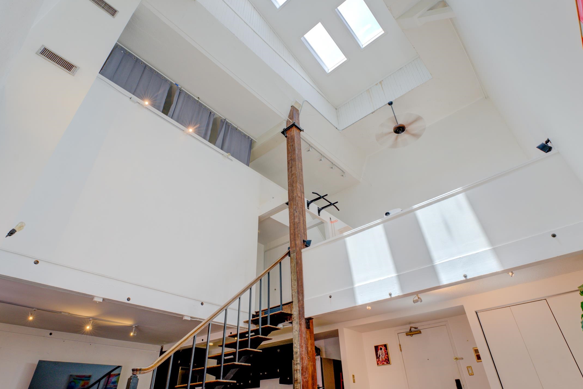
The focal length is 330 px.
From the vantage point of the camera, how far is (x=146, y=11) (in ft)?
18.4

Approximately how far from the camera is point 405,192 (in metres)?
8.06

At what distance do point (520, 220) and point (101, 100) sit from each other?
5995mm

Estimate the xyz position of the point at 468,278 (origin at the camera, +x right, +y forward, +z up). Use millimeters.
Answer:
(1891, 3640, -888)

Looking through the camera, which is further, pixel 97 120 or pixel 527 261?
pixel 97 120

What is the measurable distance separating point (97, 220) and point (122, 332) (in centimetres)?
292

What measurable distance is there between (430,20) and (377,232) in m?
4.07

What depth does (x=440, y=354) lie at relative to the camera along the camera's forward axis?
5429mm

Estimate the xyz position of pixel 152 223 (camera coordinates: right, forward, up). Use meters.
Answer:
(-2.19, 5.23, -0.44)

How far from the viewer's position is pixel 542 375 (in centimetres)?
405

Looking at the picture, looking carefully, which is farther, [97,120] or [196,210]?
[196,210]

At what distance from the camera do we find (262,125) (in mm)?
7699

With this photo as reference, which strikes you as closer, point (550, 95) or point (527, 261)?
point (550, 95)

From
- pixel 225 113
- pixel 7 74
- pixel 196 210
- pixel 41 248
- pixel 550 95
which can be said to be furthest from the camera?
pixel 225 113

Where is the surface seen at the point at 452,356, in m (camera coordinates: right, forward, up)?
(2.49, 5.32, -2.49)

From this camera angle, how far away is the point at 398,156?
8.47m

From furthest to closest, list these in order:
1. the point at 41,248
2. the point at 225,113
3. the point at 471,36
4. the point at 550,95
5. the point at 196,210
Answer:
the point at 225,113 > the point at 196,210 > the point at 471,36 > the point at 41,248 > the point at 550,95

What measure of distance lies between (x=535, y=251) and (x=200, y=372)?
15.9 ft

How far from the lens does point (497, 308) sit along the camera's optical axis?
15.0ft

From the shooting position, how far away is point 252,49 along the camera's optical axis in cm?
674

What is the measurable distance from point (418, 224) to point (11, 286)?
5038mm

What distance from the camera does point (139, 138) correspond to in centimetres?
558

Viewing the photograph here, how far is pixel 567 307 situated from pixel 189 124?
6631mm
